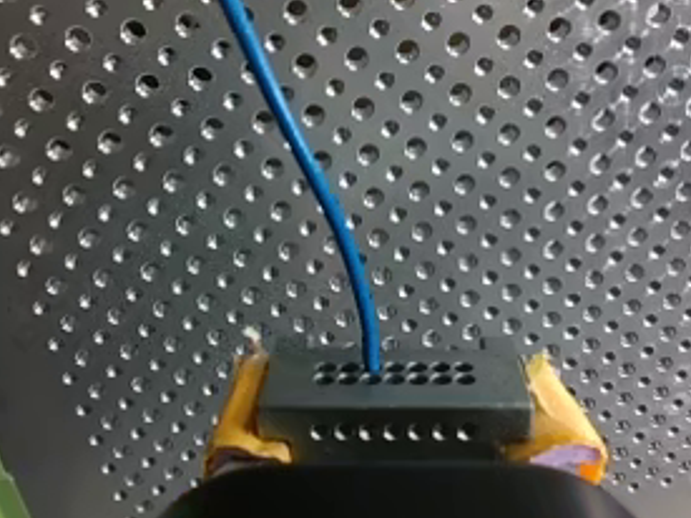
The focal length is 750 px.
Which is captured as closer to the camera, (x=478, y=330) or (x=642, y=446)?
(x=478, y=330)

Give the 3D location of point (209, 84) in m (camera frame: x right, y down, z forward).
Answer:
(-0.053, -0.068, 0.300)

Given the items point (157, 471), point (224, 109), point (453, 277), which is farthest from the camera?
point (157, 471)

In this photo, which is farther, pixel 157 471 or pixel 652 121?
pixel 157 471

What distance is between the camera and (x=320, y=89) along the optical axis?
301 millimetres

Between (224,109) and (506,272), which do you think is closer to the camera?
(224,109)

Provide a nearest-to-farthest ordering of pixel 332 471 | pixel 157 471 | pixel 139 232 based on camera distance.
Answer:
pixel 332 471 < pixel 139 232 < pixel 157 471

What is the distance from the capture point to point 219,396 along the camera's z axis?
374 millimetres

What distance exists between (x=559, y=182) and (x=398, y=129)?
0.077 metres

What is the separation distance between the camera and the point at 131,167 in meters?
0.311

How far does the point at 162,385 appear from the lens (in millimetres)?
367

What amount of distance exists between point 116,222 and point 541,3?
193mm

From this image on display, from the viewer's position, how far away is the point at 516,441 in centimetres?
12.0

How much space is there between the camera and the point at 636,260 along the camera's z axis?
13.94 inches

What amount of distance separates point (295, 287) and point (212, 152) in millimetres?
75

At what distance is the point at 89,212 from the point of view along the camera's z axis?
319 millimetres

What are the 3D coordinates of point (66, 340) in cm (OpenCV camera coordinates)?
(-12.6, 3.7, 35.0)

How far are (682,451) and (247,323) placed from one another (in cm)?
26.0

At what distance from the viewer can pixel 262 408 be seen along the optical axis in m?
0.122

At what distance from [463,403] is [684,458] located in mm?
365

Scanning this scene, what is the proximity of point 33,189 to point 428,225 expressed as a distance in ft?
0.538

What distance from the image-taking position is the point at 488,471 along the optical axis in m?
0.086

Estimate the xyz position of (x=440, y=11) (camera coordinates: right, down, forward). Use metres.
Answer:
(0.036, -0.094, 0.289)
